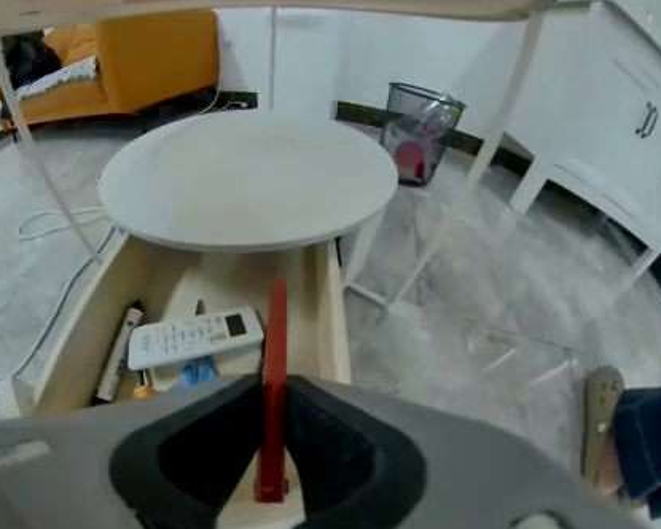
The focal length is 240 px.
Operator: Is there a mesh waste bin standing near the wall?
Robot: Yes, a dark mesh bin with a plastic liner stands near the wall.
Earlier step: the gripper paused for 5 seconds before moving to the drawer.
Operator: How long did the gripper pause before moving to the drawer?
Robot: It paused for 5 seconds.
Operator: Pick the nearer of the remote at (193, 336) and point (66, 144). Tell me briefly.
Robot: The remote at (193, 336) is closest.
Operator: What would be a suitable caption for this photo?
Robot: A gripper holds a long red object over an open drawer beneath a round white tabletop.
Operator: Relative to point (480, 360), how far back does point (206, 74) sit? Tell me briefly.
Robot: Something like 51 cm.
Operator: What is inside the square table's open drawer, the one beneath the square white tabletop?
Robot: The white tabletop above the drawer is round, not square, and the drawer holds a remote control and a marker, among other things.
